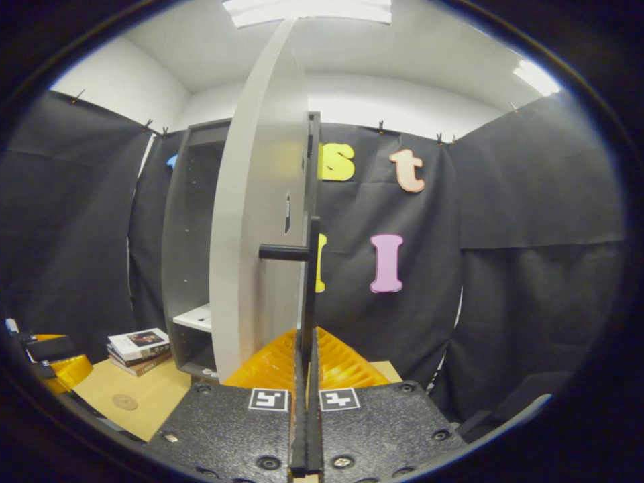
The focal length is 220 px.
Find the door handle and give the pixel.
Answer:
(311, 281)

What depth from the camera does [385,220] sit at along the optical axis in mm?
513

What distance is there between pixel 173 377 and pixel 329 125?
77.9 cm

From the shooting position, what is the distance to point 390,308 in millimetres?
497

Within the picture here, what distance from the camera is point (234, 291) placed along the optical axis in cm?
8.9

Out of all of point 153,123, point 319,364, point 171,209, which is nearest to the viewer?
point 319,364

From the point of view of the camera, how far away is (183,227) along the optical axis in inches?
9.08

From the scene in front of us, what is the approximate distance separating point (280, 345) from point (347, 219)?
0.435 m

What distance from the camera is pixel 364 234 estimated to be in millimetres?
511

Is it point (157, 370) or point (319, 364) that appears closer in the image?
point (319, 364)

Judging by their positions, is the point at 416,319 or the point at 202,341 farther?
the point at 416,319

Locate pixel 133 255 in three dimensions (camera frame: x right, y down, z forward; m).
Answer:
(-0.880, 0.067, 0.719)

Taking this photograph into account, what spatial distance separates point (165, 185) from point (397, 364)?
1.208m

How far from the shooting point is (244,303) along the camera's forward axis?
0.095 meters

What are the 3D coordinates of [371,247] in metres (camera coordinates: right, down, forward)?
(0.120, 0.017, 0.506)

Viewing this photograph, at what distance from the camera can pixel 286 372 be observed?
8.0 cm

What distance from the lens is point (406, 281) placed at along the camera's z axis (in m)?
0.502

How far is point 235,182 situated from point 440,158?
2.102 feet
